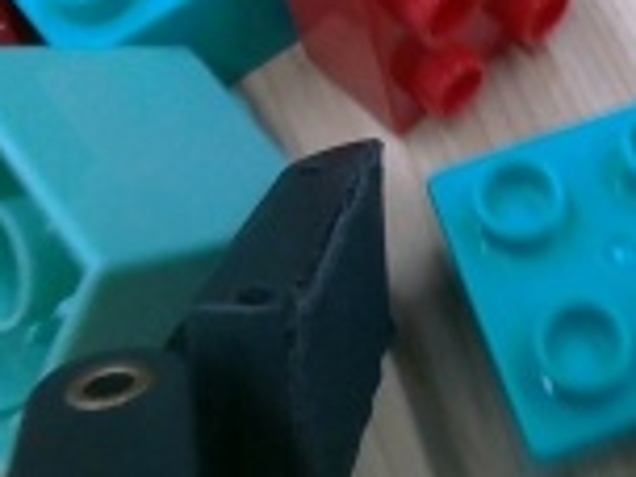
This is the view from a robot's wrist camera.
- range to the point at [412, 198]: 5 in
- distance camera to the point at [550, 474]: 4 in
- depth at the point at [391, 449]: 4 in
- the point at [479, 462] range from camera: 4 in
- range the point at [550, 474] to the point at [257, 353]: 2 in
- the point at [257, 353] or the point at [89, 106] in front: the point at [257, 353]
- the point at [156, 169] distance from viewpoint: 4 in
